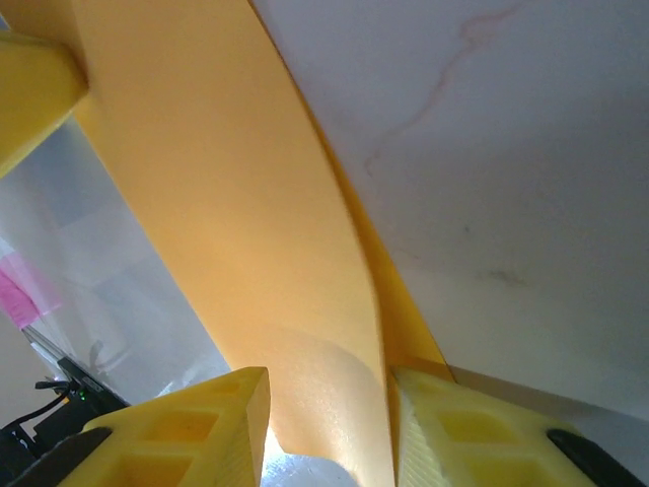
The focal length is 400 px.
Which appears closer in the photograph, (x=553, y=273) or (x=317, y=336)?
(x=553, y=273)

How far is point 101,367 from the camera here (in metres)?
0.37

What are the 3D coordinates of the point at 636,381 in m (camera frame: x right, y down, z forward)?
(0.051, 0.023, 0.064)

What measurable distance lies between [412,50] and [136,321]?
213 mm

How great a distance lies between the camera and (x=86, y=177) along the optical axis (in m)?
0.16

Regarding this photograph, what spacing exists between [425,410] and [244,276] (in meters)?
0.07

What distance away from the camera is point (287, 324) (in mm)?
121

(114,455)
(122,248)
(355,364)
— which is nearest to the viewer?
(114,455)

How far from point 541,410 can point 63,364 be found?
56.8 cm

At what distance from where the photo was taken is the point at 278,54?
0.07 metres

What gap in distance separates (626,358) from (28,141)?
0.470ft

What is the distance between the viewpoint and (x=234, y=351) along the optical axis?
0.15 meters

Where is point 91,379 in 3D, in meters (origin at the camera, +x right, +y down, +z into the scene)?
(-0.267, 0.158, 0.457)

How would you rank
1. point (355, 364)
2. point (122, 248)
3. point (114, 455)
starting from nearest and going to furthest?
point (114, 455), point (355, 364), point (122, 248)

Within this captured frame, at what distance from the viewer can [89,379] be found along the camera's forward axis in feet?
1.50

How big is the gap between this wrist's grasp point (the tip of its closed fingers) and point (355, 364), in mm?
17

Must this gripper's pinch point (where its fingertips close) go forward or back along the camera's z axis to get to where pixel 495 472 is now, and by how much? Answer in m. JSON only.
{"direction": "back", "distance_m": 0.035}

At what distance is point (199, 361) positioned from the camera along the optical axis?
19.1cm

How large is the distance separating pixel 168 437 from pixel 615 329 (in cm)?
7.8

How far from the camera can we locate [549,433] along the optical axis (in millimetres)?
62

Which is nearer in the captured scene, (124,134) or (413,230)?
(413,230)

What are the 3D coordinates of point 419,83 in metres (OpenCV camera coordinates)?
(0.015, -0.025, 0.061)

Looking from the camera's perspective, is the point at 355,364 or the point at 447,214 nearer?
the point at 447,214

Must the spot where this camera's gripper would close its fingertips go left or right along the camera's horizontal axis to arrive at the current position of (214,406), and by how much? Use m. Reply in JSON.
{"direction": "left", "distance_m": 0.021}

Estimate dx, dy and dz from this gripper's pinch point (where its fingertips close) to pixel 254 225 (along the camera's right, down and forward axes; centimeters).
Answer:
(-2.0, -3.8, 1.2)

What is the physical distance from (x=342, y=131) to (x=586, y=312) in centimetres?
5.1

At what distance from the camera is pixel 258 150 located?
9.0 centimetres
